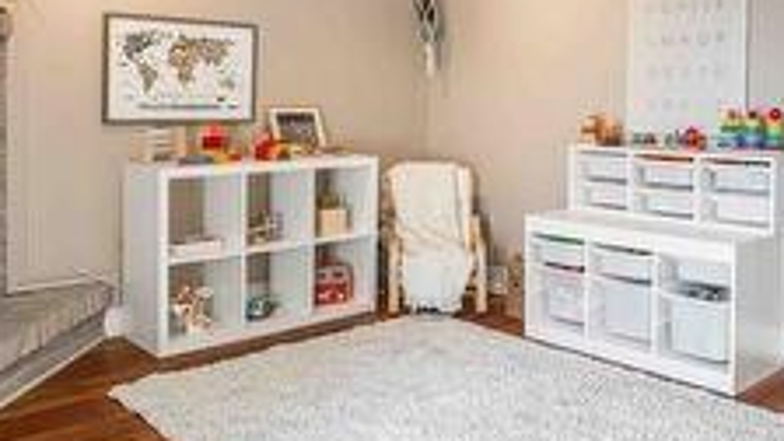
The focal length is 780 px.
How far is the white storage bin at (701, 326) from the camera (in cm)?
296.0
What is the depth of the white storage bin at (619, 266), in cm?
322.1
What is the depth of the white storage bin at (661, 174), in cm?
342.8
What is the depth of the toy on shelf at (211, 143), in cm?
355.9
